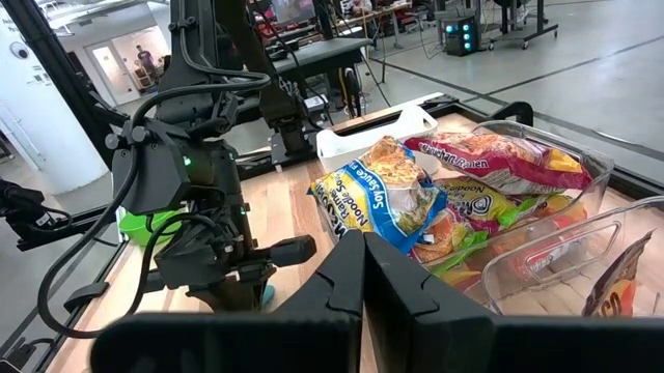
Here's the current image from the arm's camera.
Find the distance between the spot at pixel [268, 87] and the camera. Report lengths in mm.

652

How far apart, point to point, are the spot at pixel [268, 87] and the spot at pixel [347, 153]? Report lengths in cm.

24.6

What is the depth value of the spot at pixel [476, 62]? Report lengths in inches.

167.9

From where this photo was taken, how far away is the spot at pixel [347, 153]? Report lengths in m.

0.517

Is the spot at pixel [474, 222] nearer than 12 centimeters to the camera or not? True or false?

false

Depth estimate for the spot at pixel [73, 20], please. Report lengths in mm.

4347

